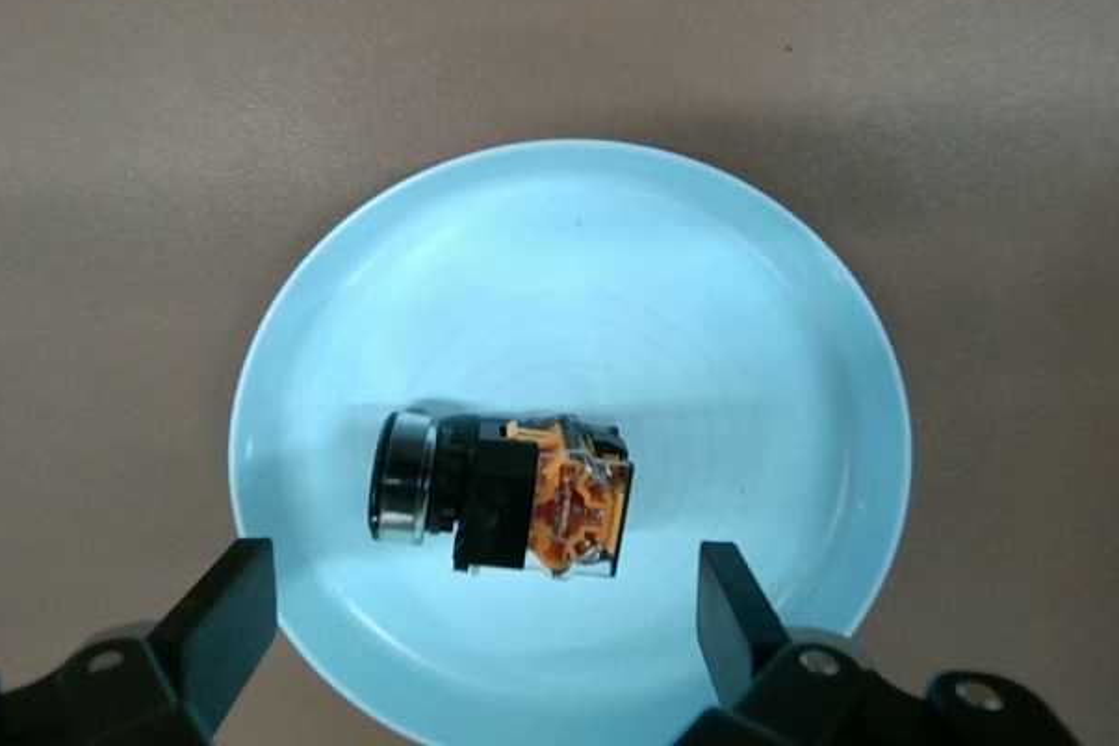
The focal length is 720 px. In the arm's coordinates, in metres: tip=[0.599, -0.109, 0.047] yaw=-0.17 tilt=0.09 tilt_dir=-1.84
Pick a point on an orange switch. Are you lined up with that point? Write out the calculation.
Orange switch: pixel (526, 496)
Where the gripper would land: (491, 534)
Gap right in the image ≈ 0.009 m
Gap up in the image ≈ 0.010 m
Image right, in the arm's axes = (cos(yaw), sin(yaw)) = (cos(-0.17), sin(-0.17)) = (0.986, -0.169)
Image up, in the arm's axes = (-sin(yaw), cos(yaw)) = (0.169, 0.986)
Move = gap right × image right + gap up × image up = 0.009 × (0.986, -0.169) + 0.010 × (0.169, 0.986) = (0.011, 0.008) m
Target = tip + move = (0.599, -0.109) + (0.011, 0.008) = (0.610, -0.101) m
Length of the move = √(0.011² + 0.008²) = 0.014 m
Lined up (within 0.02 m)? 0.014 < 0.02, so yes
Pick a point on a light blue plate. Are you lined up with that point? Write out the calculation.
Light blue plate: pixel (674, 227)
Where the gripper would land: (491, 534)
Gap right in the image ≈ 0.050 m
Gap up in the image ≈ 0.077 m
Image right, in the arm's axes = (cos(yaw), sin(yaw)) = (cos(-0.17), sin(-0.17)) = (0.986, -0.169)
Image up, in the arm's axes = (-sin(yaw), cos(yaw)) = (0.169, 0.986)
Move = gap right × image right + gap up × image up = 0.050 × (0.986, -0.169) + 0.077 × (0.169, 0.986) = (0.062, 0.067) m
Target = tip + move = (0.599, -0.109) + (0.062, 0.067) = (0.661, -0.042) m
Length of the move = √(0.062² + 0.067²) = 0.091 m
Lined up (within 0.02 m)? 0.091 ≥ 0.02, so no
